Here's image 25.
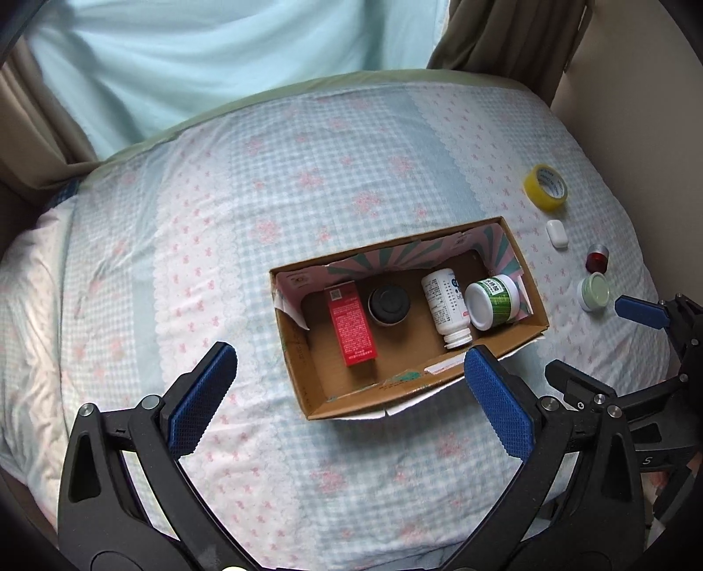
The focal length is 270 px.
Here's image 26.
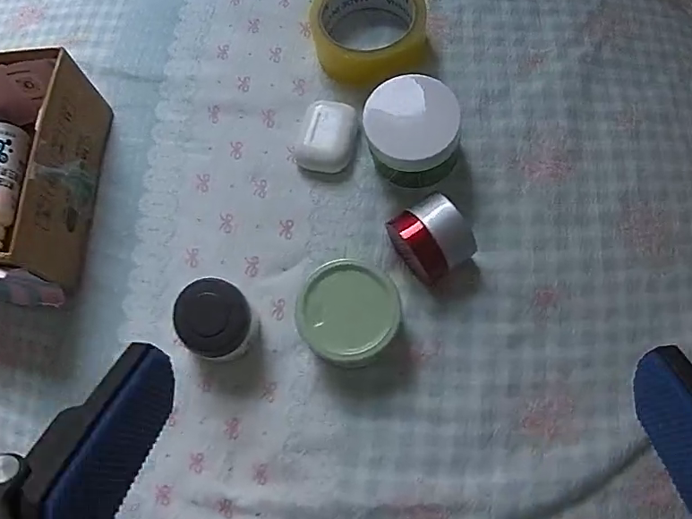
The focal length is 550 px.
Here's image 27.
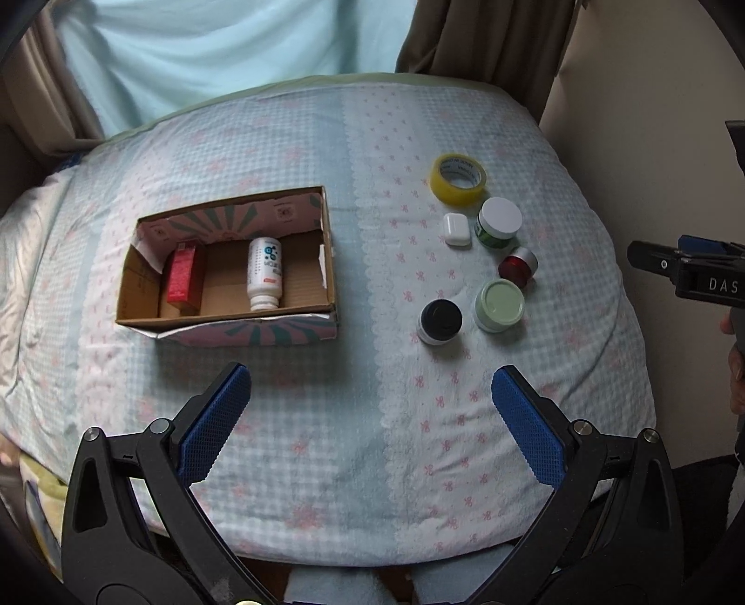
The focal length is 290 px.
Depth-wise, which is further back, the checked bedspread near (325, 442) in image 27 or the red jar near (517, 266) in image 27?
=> The red jar, by depth.
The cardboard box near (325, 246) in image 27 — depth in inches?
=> Looks like 12.9 inches.
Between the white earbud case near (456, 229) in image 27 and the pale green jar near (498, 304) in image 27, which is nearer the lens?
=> The nearer one is the pale green jar.
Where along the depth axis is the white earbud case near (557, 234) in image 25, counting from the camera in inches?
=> 16.1 inches from the camera.
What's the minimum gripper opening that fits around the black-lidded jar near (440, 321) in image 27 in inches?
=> I'd estimate 2.5 inches.
